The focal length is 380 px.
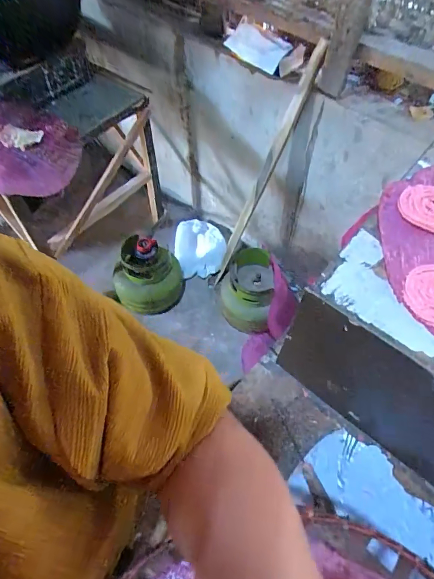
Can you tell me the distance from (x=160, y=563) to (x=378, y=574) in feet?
0.590

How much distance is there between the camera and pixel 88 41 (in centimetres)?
143.6

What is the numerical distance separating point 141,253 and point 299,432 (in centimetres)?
93.6

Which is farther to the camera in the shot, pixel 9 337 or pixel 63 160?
pixel 63 160

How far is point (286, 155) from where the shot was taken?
1.259 meters

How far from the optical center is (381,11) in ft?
3.139

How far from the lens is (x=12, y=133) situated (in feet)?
3.490

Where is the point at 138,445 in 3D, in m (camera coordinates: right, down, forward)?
(-0.047, 0.094, 0.228)

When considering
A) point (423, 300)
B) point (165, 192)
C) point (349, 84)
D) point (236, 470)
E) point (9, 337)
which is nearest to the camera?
point (9, 337)

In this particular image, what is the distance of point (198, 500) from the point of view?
22.8cm

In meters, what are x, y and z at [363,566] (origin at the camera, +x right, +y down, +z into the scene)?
(0.122, 0.230, 0.316)

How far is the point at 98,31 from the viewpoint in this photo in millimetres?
1380

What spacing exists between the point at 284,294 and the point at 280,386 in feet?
2.409

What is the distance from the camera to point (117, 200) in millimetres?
1701

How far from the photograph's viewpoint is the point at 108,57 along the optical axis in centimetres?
142.5

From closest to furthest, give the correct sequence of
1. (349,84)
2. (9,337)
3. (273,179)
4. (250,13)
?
(9,337) < (349,84) < (250,13) < (273,179)

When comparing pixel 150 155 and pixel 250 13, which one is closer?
pixel 250 13

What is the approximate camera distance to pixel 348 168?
3.578 feet

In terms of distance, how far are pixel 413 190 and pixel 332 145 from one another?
656mm

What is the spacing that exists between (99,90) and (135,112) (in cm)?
13.2

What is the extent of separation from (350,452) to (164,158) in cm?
144.5

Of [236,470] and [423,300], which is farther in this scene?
[423,300]

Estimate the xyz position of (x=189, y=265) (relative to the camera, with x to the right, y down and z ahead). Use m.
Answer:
(-0.127, -0.111, 1.749)
